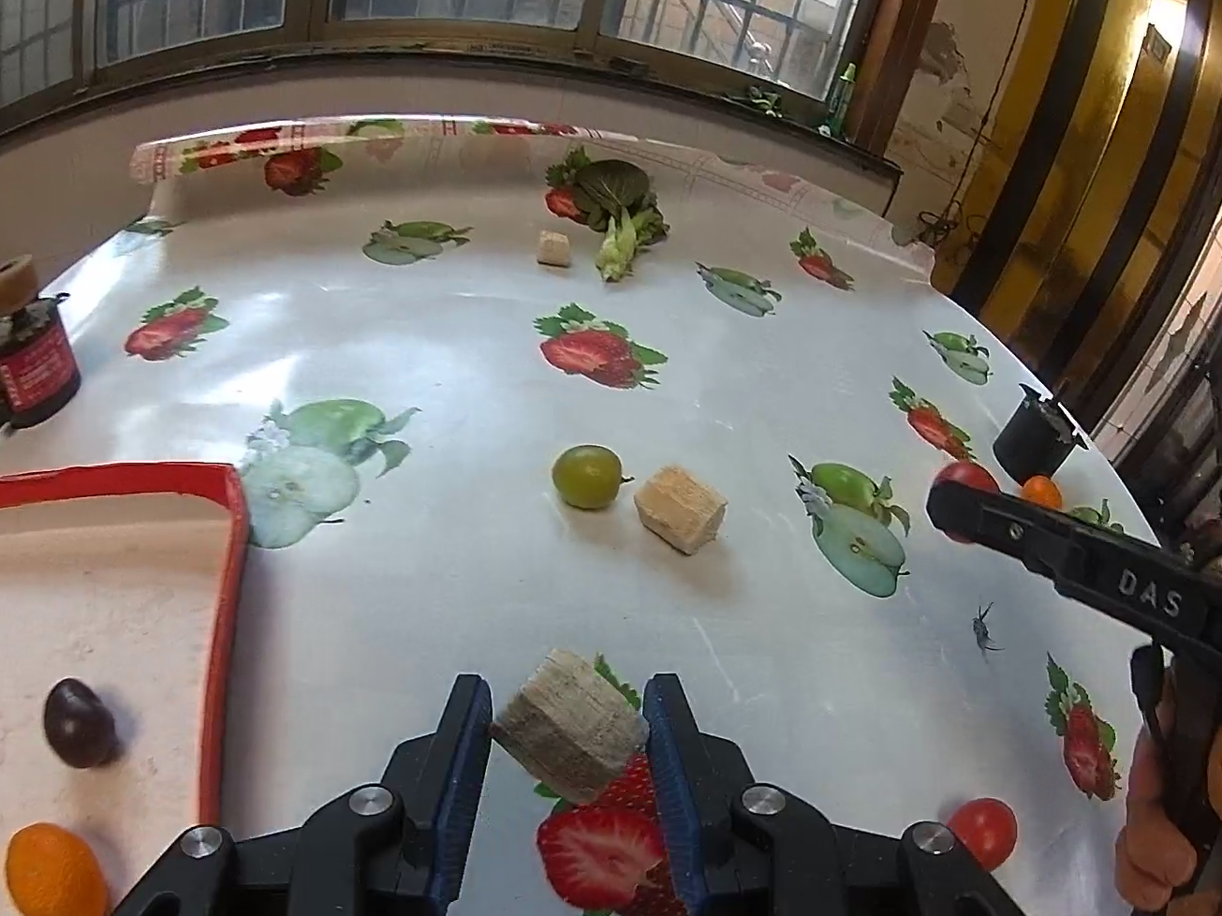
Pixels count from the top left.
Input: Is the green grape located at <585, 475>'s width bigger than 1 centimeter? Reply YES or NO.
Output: YES
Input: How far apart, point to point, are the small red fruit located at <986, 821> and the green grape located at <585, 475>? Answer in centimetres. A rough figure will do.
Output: About 21 centimeters, straight-line.
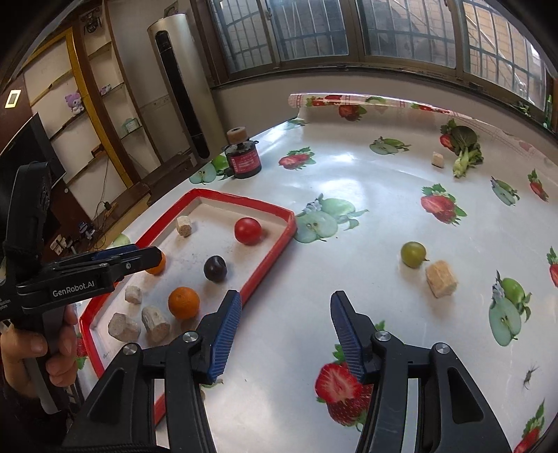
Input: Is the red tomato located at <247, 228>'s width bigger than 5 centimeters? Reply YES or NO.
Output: NO
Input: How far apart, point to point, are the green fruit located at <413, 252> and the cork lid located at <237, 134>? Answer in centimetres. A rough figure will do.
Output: About 31 centimeters, straight-line.
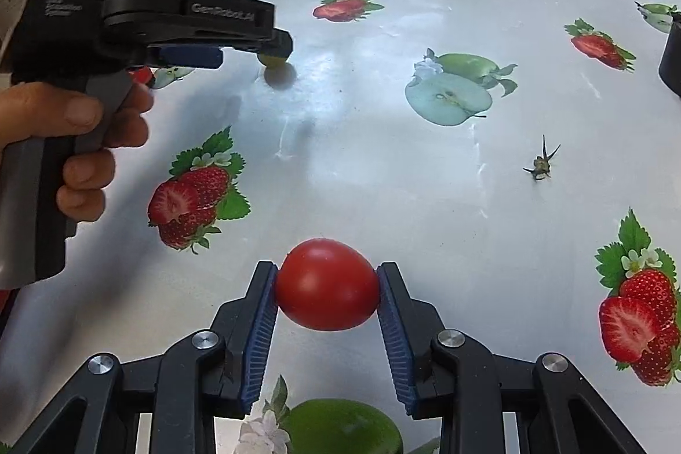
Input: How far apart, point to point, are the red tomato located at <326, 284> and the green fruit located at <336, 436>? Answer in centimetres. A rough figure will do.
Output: About 7 centimeters, straight-line.
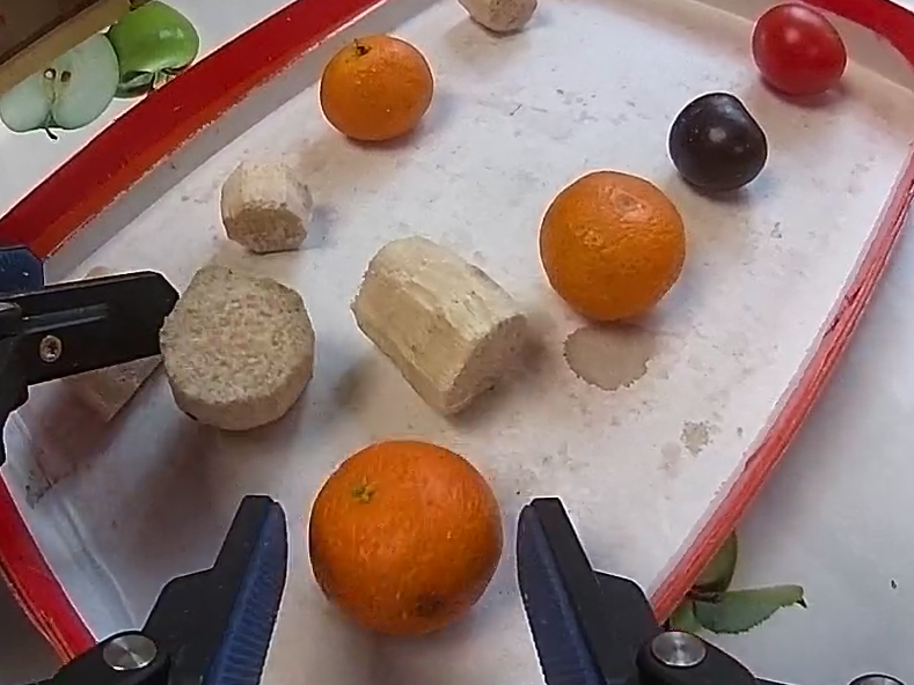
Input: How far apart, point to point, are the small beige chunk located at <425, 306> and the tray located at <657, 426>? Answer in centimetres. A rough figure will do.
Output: About 6 centimeters, straight-line.
